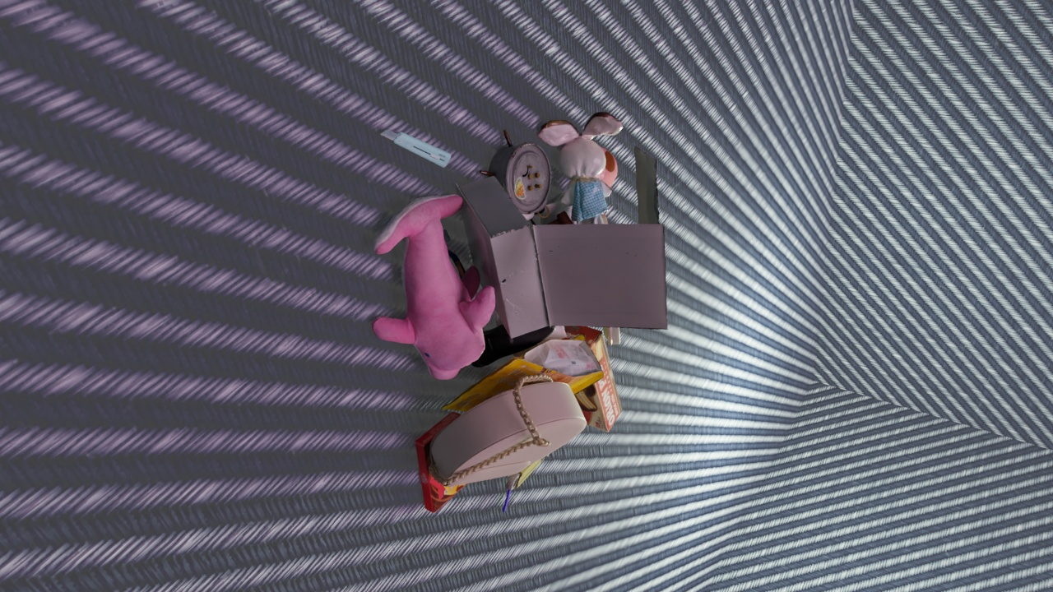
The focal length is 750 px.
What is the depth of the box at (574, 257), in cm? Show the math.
Edge pixels: (470, 252), (666, 252)
True span ≈ 25.2 cm
Span in pixels = 666 − 470 = 196 px
Depth = focal length × true span ÷ span in pixels = 750 × 25.2 ÷ 196 = 96.4 cm
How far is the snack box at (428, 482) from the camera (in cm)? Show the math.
Edge pixels: (437, 423), (440, 509)
True span ≈ 13.2 cm
Span in pixels = √((440 − 437)² + (509 − 423)²) = 86 px
Depth = focal length × true span ÷ span in pixels = 750 × 13.2 ÷ 86 = 115.1 cm
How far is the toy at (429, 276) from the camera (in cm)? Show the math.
Edge pixels: (440, 196), (438, 379)
True span ≈ 24.0 cm
Span in pixels = √((440 − 438)² + (379 − 196)²) = 183 px
Depth = focal length × true span ÷ span in pixels = 750 × 24.0 ÷ 183 = 98.4 cm
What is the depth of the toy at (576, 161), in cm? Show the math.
Edge pixels: (596, 113), (596, 223)
True span ≈ 18.0 cm
Span in pixels = 223 − 113 = 110 px
Depth = focal length × true span ÷ span in pixels = 750 × 18.0 ÷ 110 = 122.7 cm
